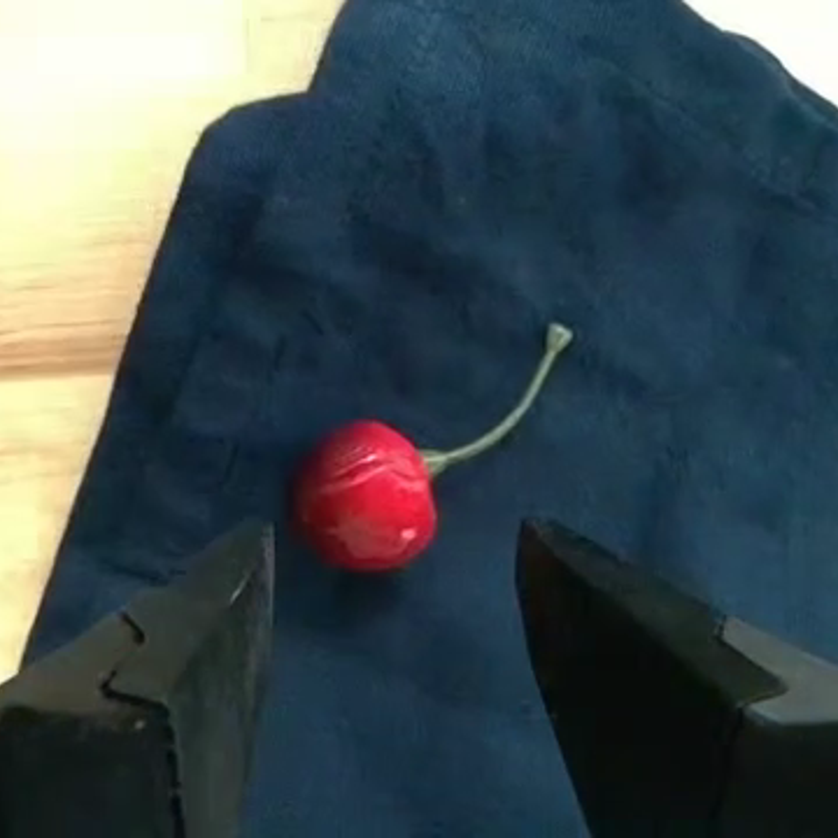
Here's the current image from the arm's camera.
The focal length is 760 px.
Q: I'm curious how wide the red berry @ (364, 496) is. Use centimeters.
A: Close to 2.0 cm.
